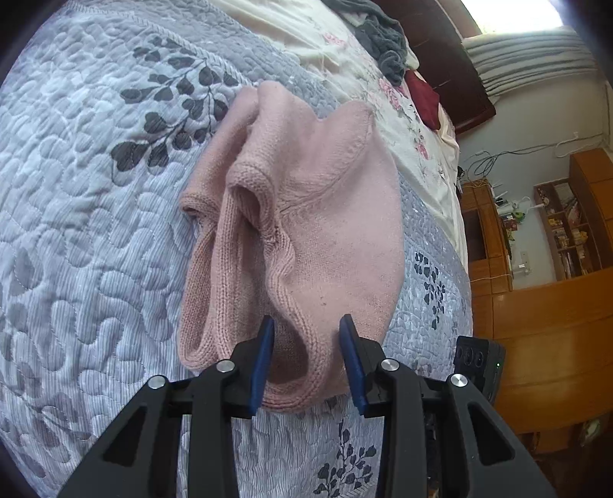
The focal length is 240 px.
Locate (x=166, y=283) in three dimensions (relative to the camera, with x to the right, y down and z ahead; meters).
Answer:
(-0.093, 0.015, 0.136)

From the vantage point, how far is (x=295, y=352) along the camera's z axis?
4.99 inches

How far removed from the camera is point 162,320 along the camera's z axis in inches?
5.19

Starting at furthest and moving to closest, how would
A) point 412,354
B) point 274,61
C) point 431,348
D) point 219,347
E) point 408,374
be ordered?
point 431,348 → point 412,354 → point 274,61 → point 219,347 → point 408,374

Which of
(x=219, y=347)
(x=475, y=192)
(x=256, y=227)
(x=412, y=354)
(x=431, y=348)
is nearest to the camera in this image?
(x=219, y=347)

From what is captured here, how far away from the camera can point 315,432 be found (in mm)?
189

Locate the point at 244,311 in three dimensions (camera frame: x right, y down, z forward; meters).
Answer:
(-0.037, 0.030, 0.134)

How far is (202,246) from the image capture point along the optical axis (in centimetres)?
15.2

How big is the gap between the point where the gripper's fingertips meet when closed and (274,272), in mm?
34

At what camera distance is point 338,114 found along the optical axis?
212 mm

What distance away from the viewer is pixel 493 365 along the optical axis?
17.4cm

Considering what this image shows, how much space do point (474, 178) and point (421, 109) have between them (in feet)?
4.862

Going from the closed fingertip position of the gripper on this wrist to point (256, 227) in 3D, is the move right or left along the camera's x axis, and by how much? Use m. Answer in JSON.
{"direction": "left", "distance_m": 0.030}

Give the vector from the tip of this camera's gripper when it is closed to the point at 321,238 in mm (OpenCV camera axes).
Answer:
(11, -50, 32)

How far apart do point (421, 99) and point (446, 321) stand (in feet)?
3.492

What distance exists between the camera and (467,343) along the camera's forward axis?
0.234 m

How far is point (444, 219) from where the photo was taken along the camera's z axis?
682 millimetres

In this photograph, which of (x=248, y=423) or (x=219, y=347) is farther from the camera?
(x=248, y=423)

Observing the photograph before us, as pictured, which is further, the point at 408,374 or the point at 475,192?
the point at 475,192

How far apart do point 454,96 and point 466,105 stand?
0.137 meters

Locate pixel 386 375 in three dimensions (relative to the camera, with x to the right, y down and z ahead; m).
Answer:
(0.028, 0.040, 0.071)

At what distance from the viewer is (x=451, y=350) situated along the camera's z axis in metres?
0.537

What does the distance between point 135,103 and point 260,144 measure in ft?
0.409

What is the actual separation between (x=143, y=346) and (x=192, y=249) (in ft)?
0.252

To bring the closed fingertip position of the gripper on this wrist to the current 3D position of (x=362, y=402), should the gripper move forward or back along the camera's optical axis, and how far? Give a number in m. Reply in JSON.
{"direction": "back", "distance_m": 0.064}

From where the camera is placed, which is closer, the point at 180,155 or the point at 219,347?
the point at 219,347

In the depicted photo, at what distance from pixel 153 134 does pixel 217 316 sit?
5.80 inches
